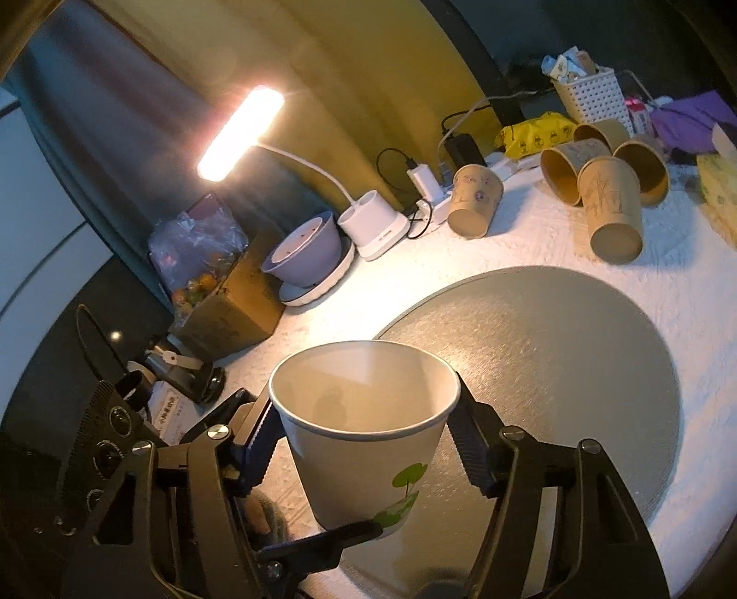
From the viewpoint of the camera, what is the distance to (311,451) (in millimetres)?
79

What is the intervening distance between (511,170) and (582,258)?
0.24 m

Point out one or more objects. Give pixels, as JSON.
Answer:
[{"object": "white woven plastic basket", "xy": [590, 92]}]

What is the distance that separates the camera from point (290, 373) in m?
0.11

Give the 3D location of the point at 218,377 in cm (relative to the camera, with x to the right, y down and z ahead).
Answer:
(-27.5, 14.1, 47.0)

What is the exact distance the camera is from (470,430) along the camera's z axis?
0.08 metres

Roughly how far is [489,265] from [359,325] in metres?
0.17

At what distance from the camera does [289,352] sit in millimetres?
419

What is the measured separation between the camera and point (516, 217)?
312 millimetres

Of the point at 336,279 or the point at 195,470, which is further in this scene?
the point at 336,279

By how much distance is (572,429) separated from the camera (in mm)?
129

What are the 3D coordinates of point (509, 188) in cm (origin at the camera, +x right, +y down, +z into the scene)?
(21.6, -17.1, 36.2)

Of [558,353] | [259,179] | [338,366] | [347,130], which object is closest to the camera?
[338,366]

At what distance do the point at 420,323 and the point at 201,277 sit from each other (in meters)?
0.43

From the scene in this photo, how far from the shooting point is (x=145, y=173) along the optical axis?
451 mm

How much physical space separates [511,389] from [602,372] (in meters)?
0.07

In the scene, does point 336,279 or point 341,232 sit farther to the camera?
point 341,232

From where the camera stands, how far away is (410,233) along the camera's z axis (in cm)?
45.4
